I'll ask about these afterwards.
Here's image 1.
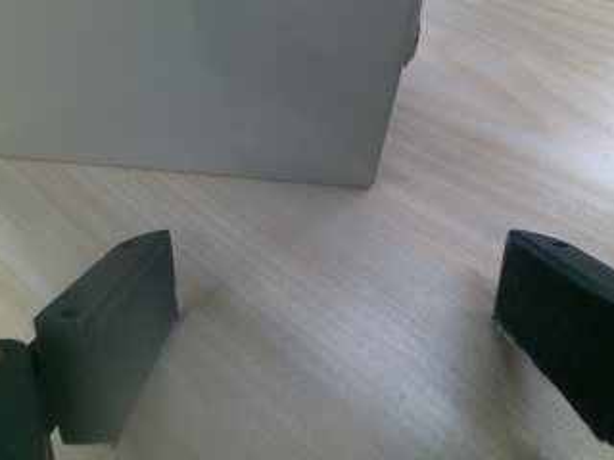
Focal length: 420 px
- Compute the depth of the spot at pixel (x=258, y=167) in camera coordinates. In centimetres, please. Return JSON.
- {"result_cm": 12.5}
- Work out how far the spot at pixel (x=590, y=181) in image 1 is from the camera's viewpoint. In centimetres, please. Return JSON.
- {"result_cm": 12.9}
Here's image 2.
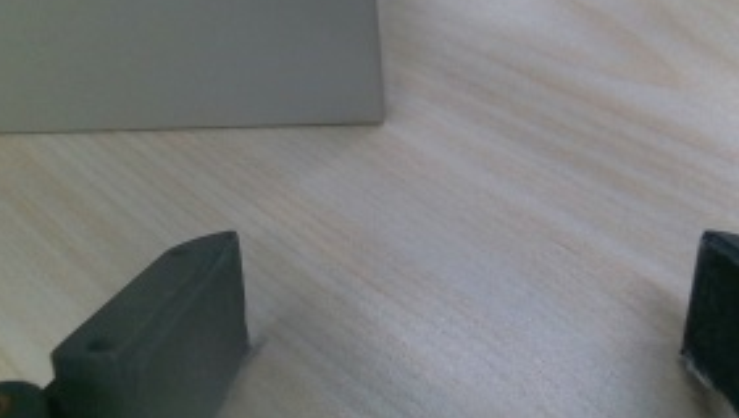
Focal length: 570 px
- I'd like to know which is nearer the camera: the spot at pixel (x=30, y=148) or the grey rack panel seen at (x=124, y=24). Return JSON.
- {"result": "grey rack panel seen at (x=124, y=24)"}
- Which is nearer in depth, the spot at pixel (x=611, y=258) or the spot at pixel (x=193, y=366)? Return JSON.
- {"result": "spot at pixel (x=193, y=366)"}
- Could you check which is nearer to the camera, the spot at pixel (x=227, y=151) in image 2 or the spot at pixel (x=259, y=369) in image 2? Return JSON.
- {"result": "spot at pixel (x=259, y=369) in image 2"}
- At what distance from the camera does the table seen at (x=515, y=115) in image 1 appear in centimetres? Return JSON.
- {"result_cm": 14.1}
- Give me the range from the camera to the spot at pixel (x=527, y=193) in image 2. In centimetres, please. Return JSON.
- {"result_cm": 12.2}
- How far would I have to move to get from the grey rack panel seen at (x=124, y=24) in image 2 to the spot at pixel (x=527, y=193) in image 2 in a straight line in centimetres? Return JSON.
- {"result_cm": 8.3}
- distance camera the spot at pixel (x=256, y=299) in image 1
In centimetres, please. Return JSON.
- {"result_cm": 11.0}
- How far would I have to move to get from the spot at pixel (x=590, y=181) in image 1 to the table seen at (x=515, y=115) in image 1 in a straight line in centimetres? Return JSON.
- {"result_cm": 3.1}
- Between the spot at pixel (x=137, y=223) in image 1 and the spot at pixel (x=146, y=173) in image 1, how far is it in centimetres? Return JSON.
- {"result_cm": 1.8}
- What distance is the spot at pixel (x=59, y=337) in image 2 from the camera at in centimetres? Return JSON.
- {"result_cm": 11.3}
